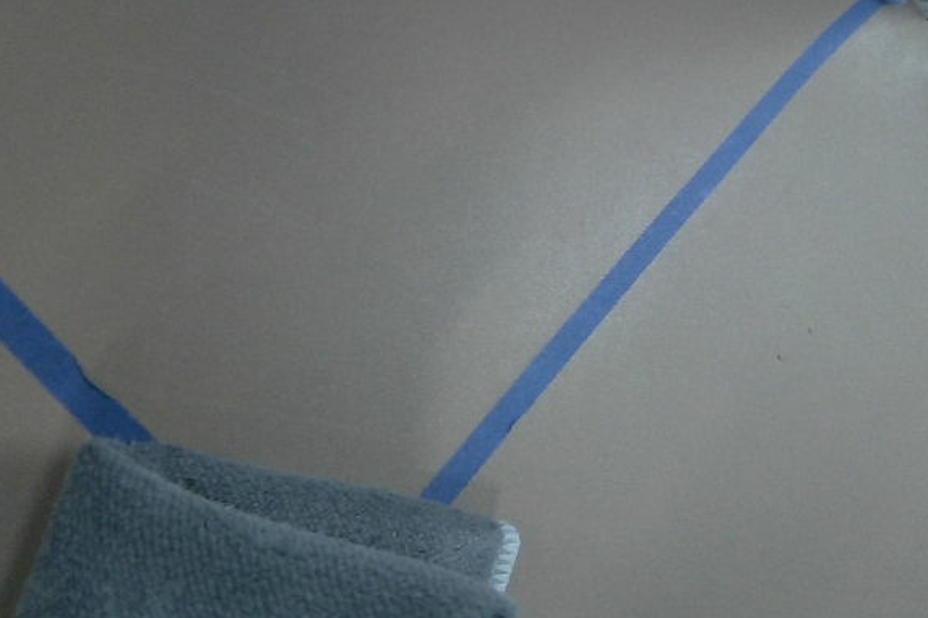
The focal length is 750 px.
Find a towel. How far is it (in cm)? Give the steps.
Position in the image: (174, 545)
Opposite edges: (44, 543), (516, 543)
Apparent span = 516 - 44 = 472 px
Physical span ≈ 12.5 cm
Distance = focal length * physical span / apparent span = 750 * 12.5 / 472 = 19.9 cm
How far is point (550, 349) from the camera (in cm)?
26.1
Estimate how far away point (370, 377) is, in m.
0.234
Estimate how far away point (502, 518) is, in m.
0.246
